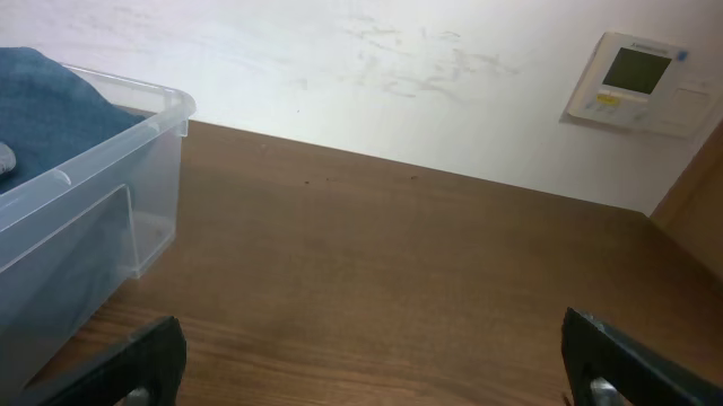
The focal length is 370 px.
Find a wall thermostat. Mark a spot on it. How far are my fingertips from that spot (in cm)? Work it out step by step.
Where the fingertips would meet: at (357, 336), depth ≈ 9.5 cm
Wall thermostat: at (634, 95), depth ≈ 57.2 cm
Ahead = object depth − fingertip depth = 57.2 − 9.5 = 47.7 cm
Right of the fingertips ≈ 43.5 cm
Down from the fingertips ≈ -20.3 cm
Total distance = √(ahead² + right² + down²) = √(47.7² + 43.5² + (-20.3)²) = 67.7 cm
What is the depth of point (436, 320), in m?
0.340
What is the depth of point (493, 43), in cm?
54.6
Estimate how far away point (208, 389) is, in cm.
24.4
